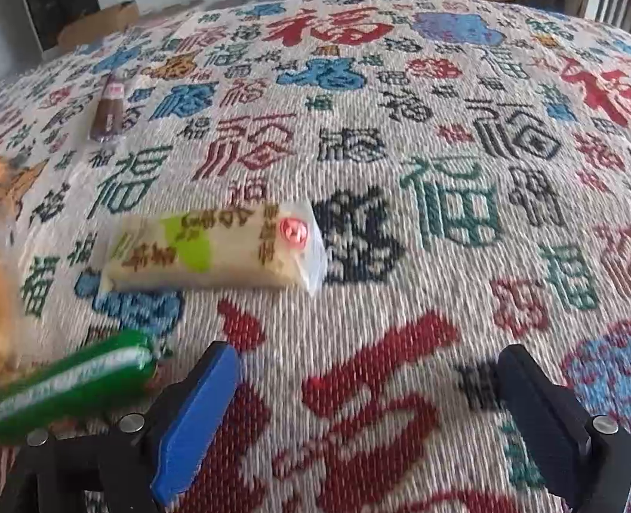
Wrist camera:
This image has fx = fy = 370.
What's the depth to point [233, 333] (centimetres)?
12.8 cm
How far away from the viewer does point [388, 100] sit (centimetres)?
20.1 cm
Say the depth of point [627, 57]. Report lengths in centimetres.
25.9 cm
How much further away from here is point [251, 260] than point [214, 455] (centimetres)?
2.4 cm
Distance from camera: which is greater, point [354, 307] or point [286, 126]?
point [286, 126]
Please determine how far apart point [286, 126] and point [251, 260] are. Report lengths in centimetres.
9.9 cm
